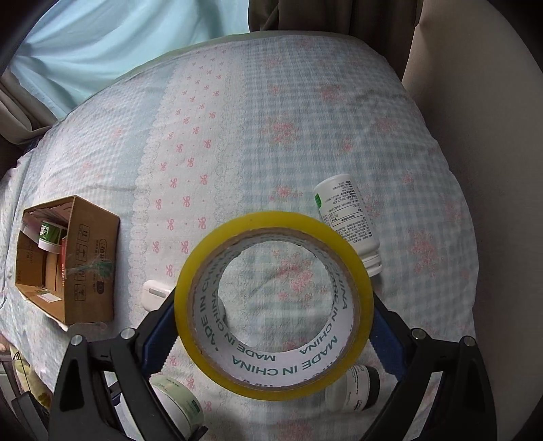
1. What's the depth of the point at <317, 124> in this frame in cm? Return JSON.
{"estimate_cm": 26.7}
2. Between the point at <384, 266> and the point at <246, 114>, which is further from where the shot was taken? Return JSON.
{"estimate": "point at <246, 114>"}
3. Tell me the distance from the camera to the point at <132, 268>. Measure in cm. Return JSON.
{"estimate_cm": 24.9}
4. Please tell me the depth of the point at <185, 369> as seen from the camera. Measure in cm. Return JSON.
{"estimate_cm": 20.6}
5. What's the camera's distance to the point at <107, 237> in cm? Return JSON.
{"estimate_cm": 24.1}
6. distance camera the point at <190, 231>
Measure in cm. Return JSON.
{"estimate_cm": 25.0}
